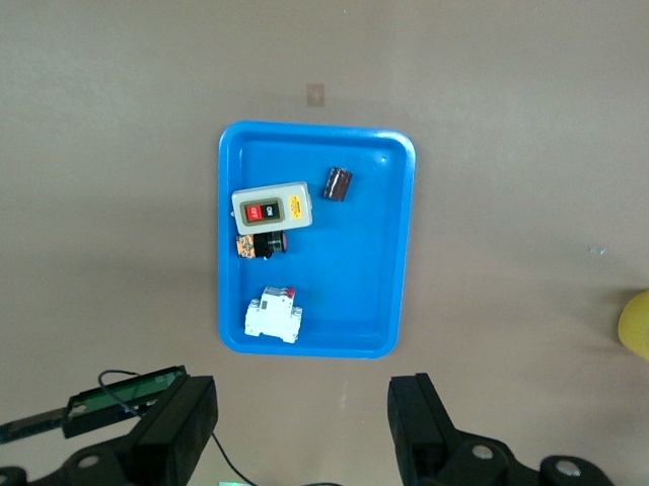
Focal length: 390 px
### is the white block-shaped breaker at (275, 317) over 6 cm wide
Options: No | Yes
Yes

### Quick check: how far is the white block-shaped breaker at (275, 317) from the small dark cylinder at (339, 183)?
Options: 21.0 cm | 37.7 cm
21.0 cm

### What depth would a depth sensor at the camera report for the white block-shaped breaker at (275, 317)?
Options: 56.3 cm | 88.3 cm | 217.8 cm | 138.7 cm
56.3 cm

